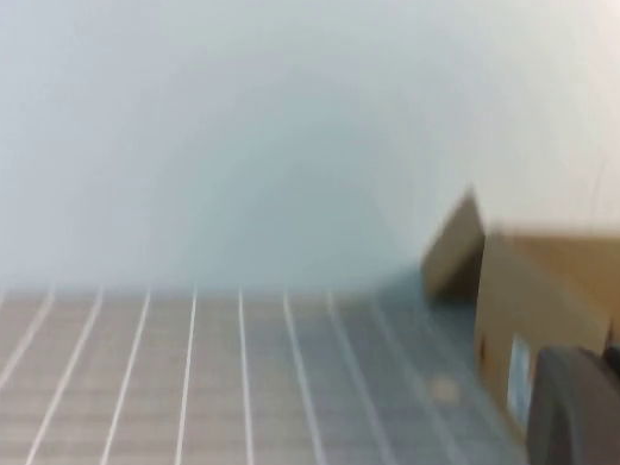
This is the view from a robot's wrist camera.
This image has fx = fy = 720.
- Can you see the box? True or false?
- True
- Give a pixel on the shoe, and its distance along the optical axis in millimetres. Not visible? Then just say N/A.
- N/A
- checking depth order, the point at (255, 286) or the point at (550, 318) nearer the camera?
- Pretty sure it's the point at (550, 318).
